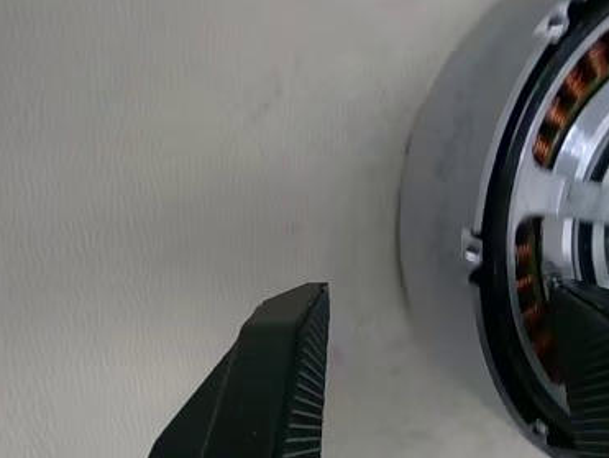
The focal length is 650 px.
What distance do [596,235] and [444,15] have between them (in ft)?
0.154

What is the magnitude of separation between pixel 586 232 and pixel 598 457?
4.1 cm

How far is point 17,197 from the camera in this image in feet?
0.318

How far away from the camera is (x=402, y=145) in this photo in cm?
11.5

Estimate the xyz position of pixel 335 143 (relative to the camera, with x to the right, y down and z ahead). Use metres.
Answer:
(0.006, -0.015, 0.111)

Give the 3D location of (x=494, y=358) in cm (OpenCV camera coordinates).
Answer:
(3.0, 2.1, 10.1)

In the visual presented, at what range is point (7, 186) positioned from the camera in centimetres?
9.6

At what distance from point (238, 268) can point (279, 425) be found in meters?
0.048

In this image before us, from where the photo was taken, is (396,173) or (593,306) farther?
(396,173)

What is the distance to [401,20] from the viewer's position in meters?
0.112

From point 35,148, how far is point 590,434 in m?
0.085

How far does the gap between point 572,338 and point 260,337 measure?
1.62 inches

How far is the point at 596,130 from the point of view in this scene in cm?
10.0

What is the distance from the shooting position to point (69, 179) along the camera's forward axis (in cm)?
9.9

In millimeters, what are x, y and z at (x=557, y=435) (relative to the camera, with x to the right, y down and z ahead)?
(42, 35, 104)

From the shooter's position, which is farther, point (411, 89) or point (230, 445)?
point (411, 89)

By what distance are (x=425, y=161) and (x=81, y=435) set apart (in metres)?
0.071

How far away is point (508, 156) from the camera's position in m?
0.096

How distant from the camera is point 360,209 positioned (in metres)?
0.115

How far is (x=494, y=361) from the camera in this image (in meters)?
0.100
